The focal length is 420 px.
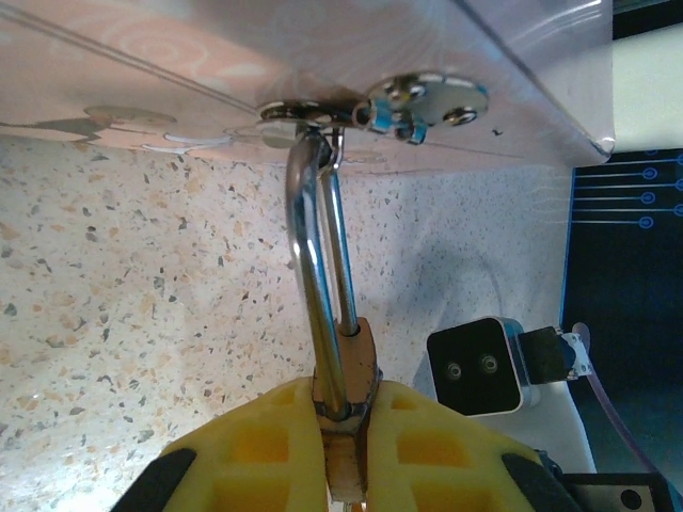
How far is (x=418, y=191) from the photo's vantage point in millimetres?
228

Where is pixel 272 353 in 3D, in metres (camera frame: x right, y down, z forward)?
(-0.025, 0.035, 0.148)

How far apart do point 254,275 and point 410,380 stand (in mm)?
131

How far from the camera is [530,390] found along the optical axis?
0.583 feet

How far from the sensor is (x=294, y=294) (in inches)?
6.10

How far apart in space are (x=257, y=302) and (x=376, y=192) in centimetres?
8.3

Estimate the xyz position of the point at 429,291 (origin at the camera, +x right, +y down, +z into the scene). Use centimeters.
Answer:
(5.2, 2.1, 24.6)

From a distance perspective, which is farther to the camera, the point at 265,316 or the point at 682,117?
the point at 682,117

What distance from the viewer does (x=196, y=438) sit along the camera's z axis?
66 mm

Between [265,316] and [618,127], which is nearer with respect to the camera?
[265,316]

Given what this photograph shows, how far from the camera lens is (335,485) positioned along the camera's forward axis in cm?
8.3

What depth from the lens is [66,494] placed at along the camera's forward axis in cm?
9.7

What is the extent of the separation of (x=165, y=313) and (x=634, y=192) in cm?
70.2

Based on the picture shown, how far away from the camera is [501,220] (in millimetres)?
345

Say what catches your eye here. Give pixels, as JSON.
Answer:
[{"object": "shackle", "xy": [316, 229]}]

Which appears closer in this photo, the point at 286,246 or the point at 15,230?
the point at 15,230

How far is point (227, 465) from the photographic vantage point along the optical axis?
0.060 meters

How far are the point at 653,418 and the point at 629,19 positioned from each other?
589 millimetres
